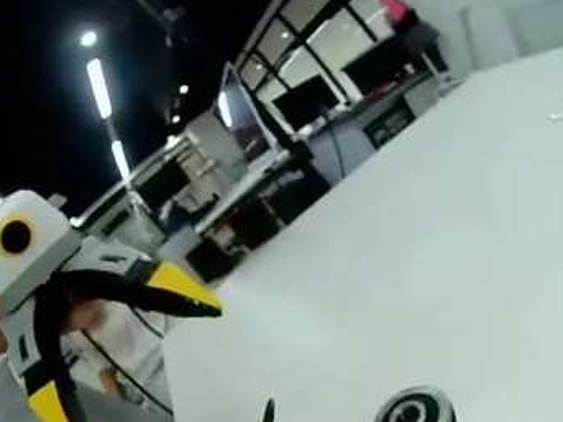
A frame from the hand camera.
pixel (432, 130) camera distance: 65.2 centimetres
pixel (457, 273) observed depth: 24.1 centimetres
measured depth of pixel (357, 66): 295.8 centimetres
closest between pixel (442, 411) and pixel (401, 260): Pixel (442, 411)
